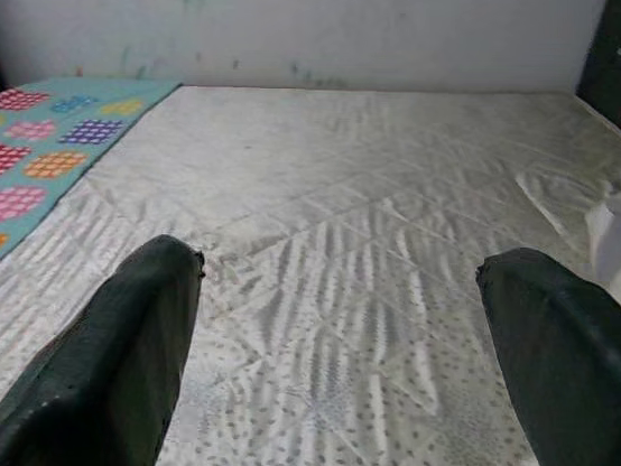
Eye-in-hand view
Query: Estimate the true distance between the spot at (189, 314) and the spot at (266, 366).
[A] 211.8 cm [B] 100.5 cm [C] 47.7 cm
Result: C
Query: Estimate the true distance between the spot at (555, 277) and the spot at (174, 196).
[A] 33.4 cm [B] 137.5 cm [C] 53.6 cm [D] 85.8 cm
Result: D
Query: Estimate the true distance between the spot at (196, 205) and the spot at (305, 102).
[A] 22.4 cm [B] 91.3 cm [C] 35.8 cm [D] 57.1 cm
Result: D
